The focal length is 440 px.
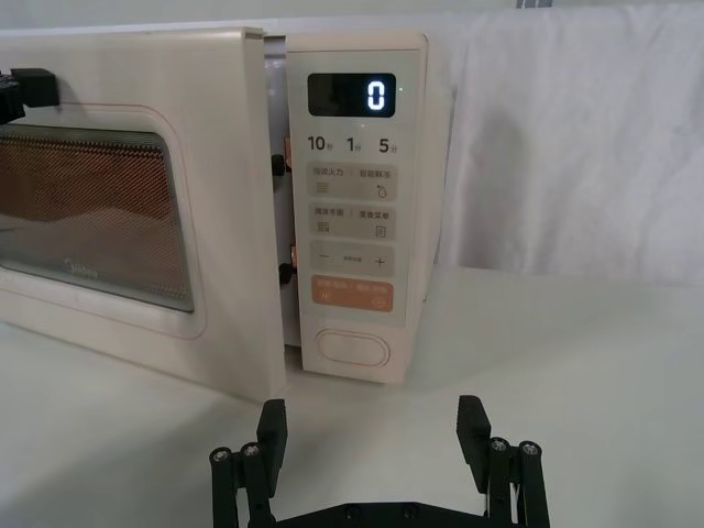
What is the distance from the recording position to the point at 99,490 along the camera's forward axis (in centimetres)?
26.1

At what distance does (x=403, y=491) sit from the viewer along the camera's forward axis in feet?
0.862

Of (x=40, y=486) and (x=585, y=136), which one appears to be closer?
(x=40, y=486)

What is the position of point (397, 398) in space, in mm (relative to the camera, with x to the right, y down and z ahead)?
(36, 102, 336)

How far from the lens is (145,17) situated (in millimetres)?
791

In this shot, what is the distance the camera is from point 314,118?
0.261 metres

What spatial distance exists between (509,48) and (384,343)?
0.418m

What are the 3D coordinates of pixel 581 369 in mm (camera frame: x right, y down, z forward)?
(197, 88, 368)

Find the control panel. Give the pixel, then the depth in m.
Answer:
[354, 198], 0.276 m

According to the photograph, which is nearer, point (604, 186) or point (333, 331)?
point (333, 331)

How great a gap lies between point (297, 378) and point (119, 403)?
0.136 meters

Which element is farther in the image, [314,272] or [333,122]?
[314,272]

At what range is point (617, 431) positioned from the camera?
1.001ft

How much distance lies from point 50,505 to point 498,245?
0.559 m

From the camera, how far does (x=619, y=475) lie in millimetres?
272

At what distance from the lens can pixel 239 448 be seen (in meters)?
0.290

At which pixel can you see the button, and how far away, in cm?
(352, 348), 32.3 cm

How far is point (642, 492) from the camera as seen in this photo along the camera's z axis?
0.859ft

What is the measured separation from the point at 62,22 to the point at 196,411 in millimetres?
922
